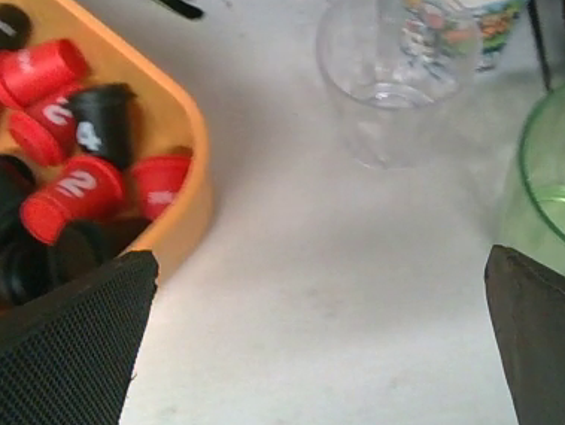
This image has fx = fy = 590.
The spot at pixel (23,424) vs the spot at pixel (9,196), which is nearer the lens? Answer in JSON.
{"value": "spot at pixel (23,424)"}
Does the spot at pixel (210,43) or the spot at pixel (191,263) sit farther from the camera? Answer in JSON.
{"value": "spot at pixel (210,43)"}
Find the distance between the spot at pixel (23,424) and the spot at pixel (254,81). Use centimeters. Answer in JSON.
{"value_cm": 27.7}
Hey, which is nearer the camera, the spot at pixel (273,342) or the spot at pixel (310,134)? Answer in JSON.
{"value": "spot at pixel (273,342)"}
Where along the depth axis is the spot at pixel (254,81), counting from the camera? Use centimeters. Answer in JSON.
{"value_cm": 34.5}
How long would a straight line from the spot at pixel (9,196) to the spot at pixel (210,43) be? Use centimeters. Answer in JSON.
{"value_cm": 14.6}
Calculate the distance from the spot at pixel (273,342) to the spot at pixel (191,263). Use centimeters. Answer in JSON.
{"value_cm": 5.9}
